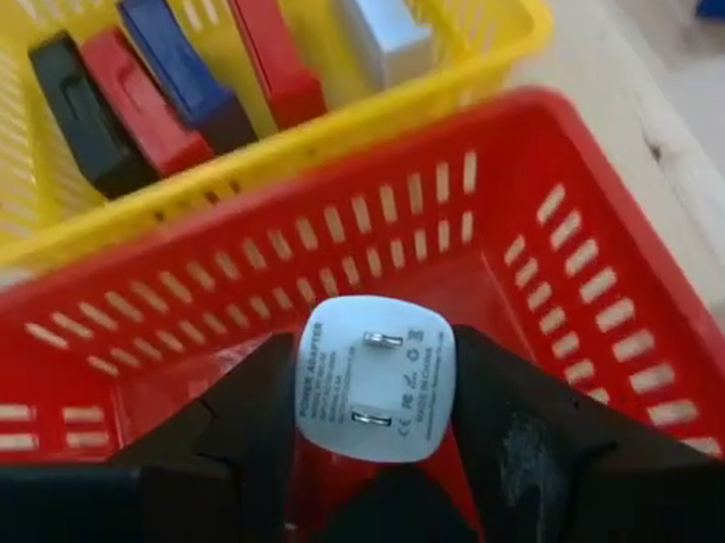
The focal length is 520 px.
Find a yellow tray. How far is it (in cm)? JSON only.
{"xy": [28, 219], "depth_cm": 14.9}
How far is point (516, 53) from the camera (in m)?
0.12
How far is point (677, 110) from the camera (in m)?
0.17
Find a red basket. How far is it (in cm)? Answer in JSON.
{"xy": [476, 221], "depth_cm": 14.3}
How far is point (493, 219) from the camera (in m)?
0.14
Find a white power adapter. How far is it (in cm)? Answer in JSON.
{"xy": [376, 366], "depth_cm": 9.7}
